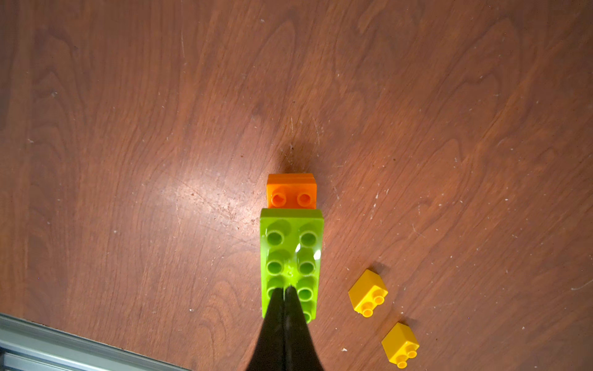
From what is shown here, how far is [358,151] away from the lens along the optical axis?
0.164 metres

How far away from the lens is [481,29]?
140mm

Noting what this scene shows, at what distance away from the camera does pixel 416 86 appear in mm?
150

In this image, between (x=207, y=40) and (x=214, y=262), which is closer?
(x=207, y=40)

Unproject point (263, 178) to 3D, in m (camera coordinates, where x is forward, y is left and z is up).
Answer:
(0.171, 0.019, 0.002)

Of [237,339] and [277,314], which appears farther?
[237,339]

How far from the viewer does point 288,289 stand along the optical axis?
0.090m

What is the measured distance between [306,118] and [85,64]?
0.523ft

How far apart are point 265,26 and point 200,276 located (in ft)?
0.678

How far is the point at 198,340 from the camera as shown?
0.764ft

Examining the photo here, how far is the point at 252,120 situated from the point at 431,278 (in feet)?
0.719

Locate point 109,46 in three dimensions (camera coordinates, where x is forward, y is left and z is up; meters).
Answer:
(0.142, 0.121, 0.086)

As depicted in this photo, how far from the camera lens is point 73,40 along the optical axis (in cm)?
14.1

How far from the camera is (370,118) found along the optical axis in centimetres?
15.6

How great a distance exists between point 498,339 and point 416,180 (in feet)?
0.715

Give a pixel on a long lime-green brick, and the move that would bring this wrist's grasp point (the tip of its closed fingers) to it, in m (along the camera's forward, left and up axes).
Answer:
[291, 251], offset (0.018, -0.002, 0.016)

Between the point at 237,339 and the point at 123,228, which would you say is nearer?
the point at 123,228

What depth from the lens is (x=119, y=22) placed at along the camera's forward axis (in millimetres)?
138
